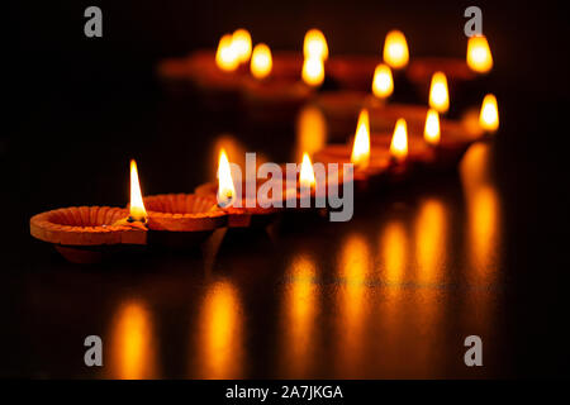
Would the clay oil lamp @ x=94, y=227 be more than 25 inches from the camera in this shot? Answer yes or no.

yes

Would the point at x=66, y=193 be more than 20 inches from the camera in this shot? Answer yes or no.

yes

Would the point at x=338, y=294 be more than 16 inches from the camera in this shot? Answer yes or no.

yes

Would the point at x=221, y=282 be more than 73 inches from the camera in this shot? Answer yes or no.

no

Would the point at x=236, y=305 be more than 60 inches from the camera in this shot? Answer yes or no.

no

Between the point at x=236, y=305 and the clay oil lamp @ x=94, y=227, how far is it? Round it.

around 12 centimetres

